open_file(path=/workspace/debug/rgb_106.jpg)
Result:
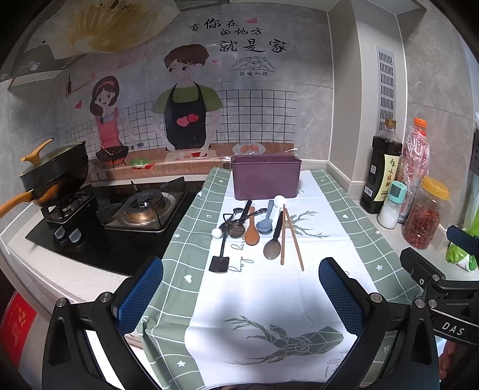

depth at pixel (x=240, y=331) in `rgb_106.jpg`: 20 cm
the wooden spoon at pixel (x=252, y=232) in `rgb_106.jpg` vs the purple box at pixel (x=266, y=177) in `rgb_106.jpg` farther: the purple box
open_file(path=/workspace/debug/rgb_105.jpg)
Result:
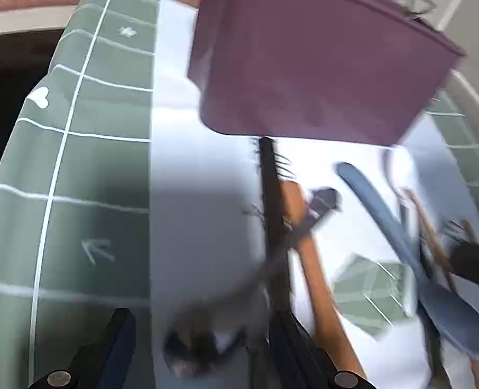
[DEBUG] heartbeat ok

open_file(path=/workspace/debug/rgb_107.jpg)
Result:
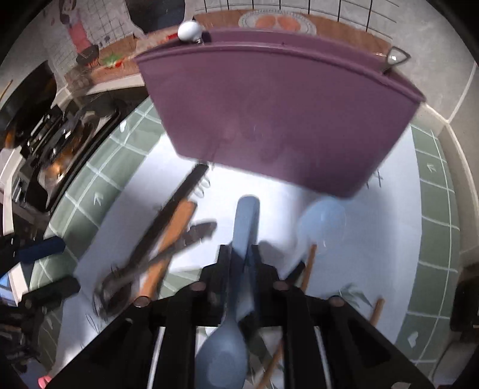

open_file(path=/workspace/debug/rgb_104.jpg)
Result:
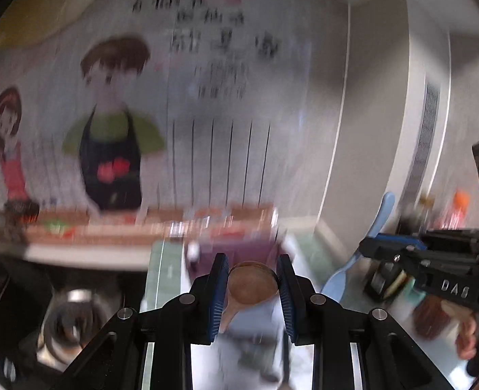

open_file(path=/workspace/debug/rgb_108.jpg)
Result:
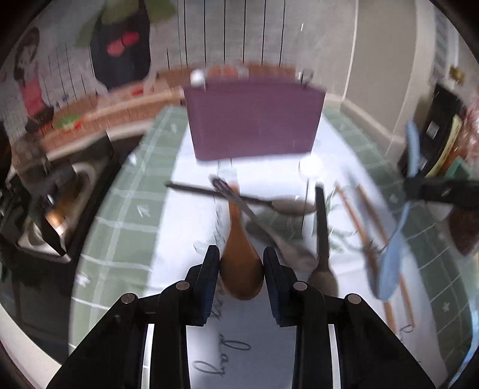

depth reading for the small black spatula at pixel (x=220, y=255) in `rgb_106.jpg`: 33 cm
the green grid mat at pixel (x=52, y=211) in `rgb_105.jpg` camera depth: 13 cm
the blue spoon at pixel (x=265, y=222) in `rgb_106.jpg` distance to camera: 42 cm
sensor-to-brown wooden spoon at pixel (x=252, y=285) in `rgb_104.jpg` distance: 11 cm
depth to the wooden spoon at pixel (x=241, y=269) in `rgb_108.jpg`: 11 cm
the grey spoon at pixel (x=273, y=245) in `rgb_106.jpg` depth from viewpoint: 35 cm
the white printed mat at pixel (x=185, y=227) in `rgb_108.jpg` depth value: 19 cm
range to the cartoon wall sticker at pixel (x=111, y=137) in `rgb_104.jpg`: 37 cm
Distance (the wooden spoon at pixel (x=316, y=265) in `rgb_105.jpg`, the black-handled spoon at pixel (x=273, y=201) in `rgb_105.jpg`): 4 cm
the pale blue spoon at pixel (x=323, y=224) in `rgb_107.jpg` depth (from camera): 13 cm
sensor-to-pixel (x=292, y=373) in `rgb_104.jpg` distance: 24 cm
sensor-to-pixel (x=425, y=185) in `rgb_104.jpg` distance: 35 cm
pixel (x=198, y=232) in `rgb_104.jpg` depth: 51 cm
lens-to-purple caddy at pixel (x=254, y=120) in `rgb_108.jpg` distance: 22 cm
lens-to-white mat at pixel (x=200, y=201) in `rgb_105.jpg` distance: 17 cm
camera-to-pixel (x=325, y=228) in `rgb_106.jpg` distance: 39 cm
